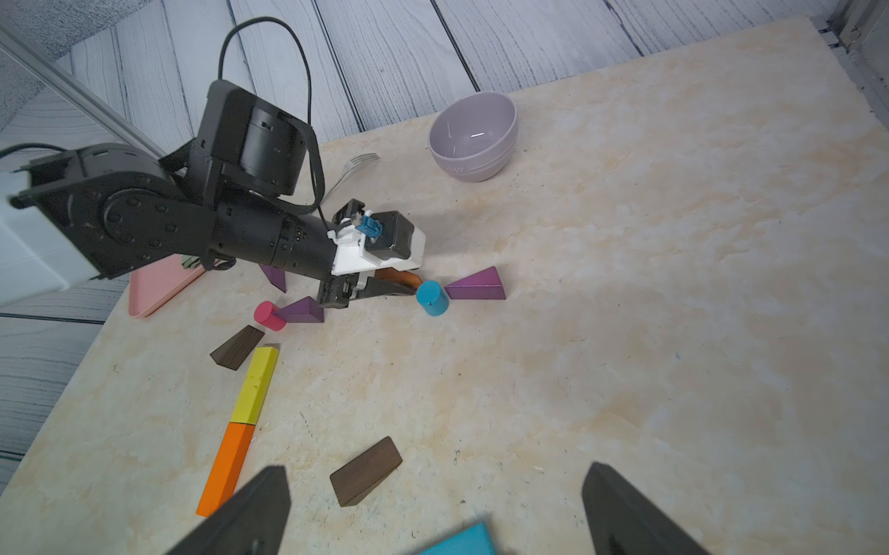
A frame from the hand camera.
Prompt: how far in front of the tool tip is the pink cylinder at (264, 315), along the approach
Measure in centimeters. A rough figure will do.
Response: approximately 29 centimeters

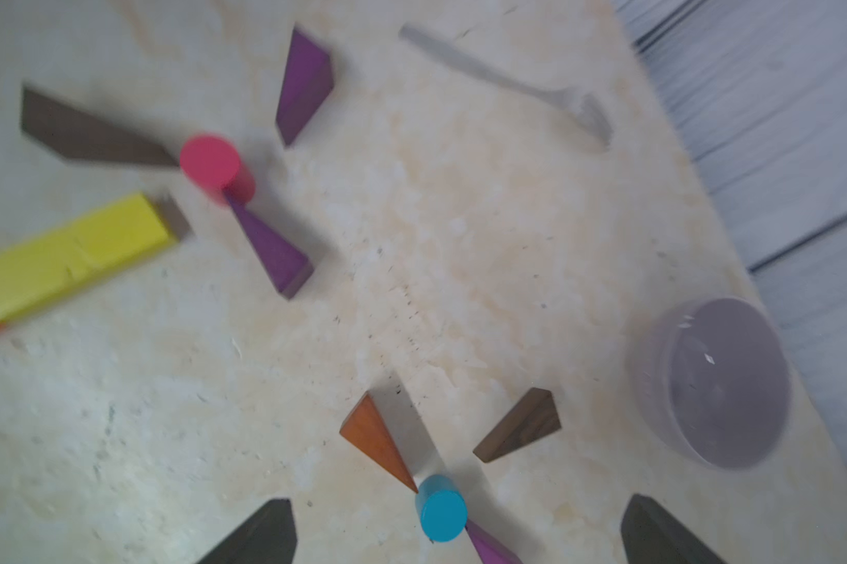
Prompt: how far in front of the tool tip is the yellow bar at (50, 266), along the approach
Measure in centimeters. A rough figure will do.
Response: approximately 11 centimeters

